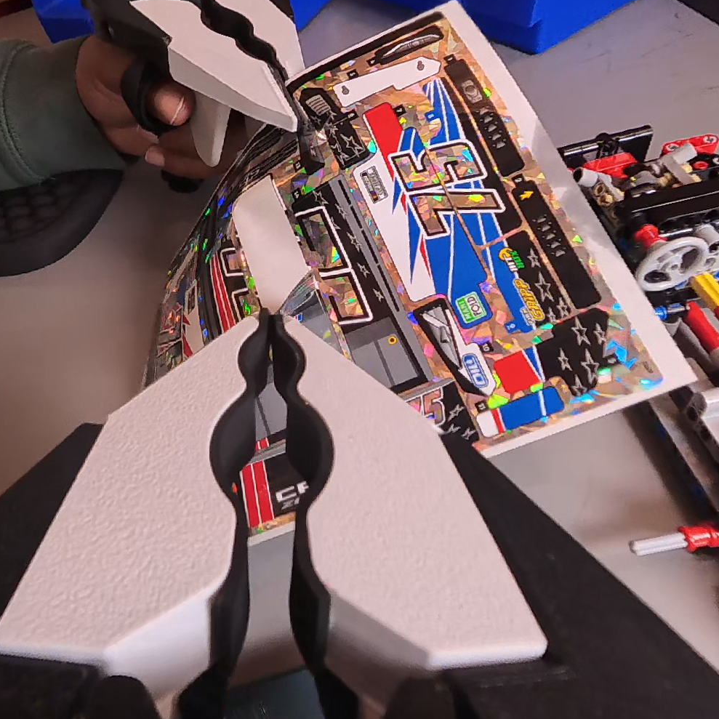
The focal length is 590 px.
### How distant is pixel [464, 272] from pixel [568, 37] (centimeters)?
30.6 centimeters

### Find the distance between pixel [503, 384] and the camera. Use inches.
7.5 inches

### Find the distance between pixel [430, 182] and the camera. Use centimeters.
20.7 centimeters

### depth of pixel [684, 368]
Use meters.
0.182 meters

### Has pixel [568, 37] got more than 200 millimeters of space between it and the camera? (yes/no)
yes

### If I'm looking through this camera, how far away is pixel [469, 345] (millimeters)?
194 millimeters

